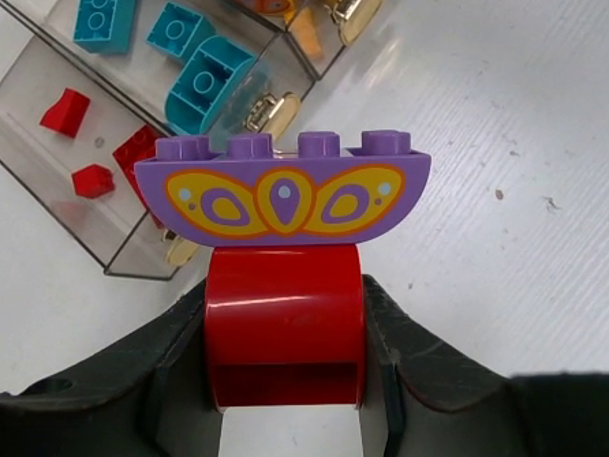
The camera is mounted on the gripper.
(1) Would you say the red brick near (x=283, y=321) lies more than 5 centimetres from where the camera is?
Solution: yes
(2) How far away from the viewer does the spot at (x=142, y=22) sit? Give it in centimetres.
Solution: approx. 38.2 centimetres
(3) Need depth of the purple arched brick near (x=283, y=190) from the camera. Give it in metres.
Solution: approx. 0.113 metres
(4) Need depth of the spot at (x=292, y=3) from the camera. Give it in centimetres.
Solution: approx. 33.0 centimetres
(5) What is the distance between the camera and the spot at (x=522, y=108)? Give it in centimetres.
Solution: approx. 29.6 centimetres
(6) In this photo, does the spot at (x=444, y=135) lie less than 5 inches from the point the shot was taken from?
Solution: no
